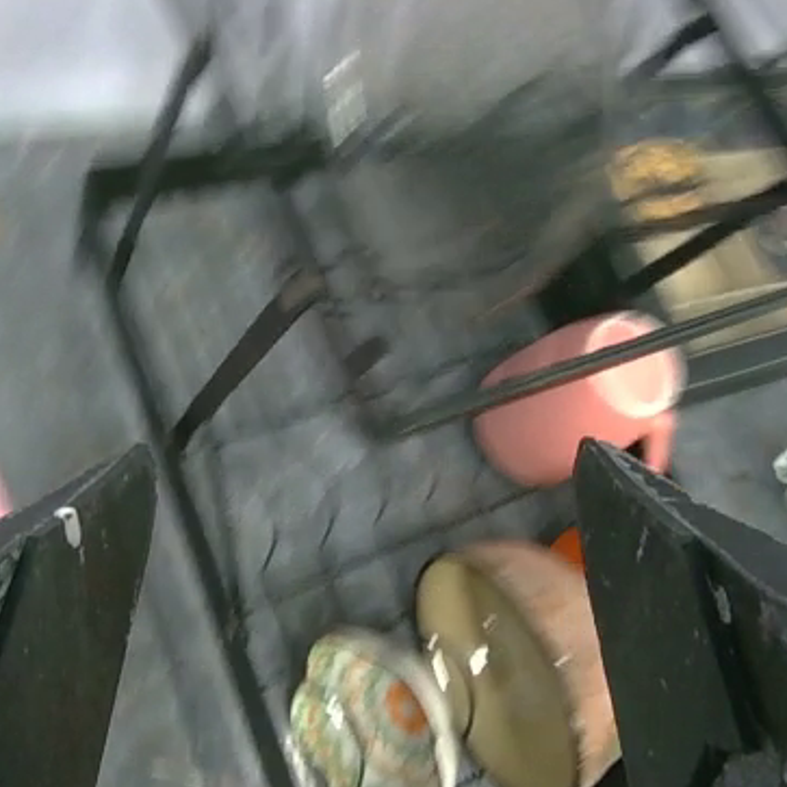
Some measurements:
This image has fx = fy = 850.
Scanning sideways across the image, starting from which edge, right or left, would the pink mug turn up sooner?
Right
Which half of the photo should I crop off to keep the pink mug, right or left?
Left
